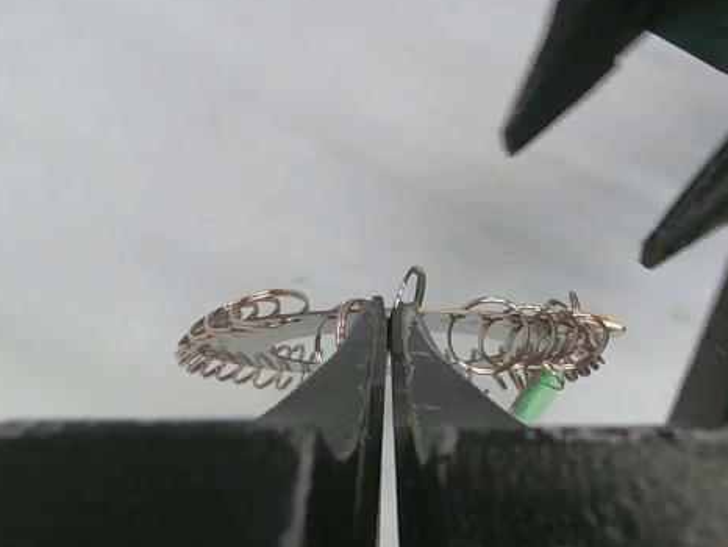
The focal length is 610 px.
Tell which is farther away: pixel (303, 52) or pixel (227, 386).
pixel (303, 52)

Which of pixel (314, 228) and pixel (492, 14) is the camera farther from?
pixel (492, 14)

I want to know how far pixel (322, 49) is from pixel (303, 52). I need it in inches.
0.7 inches

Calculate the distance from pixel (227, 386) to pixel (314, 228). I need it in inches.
5.0 inches

